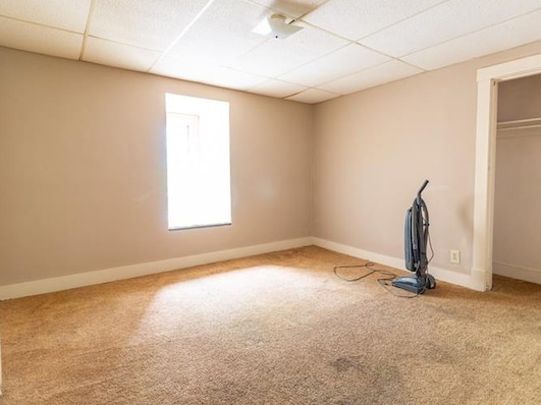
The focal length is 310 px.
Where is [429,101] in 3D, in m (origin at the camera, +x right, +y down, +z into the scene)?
(1.72, -1.10, 3.26)

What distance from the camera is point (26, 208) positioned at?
9.80ft

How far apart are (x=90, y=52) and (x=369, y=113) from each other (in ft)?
10.2

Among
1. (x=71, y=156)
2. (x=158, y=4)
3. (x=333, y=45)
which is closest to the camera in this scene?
(x=158, y=4)

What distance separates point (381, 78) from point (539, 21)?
4.97ft

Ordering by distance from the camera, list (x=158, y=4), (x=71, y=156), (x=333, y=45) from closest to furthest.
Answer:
(x=158, y=4) < (x=333, y=45) < (x=71, y=156)

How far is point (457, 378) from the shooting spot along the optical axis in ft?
5.46

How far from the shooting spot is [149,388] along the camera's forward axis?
1.69 meters

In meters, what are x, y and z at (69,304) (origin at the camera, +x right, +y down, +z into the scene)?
(-1.73, 0.88, 2.79)

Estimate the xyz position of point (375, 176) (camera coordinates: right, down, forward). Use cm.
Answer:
(134, -33, 389)

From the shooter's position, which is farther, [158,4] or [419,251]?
[419,251]

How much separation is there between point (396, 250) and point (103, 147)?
3465mm

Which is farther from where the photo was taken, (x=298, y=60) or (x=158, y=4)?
(x=298, y=60)

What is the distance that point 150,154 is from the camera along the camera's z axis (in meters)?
3.55

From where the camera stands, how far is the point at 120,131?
3.38m

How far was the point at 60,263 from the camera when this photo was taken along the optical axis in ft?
10.3

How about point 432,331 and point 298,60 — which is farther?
point 298,60

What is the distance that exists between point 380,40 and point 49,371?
3.27m

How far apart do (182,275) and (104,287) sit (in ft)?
2.50

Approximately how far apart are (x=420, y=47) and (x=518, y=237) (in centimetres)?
230

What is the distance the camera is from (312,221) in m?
4.94

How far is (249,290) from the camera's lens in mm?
3053

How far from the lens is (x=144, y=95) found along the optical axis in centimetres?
347
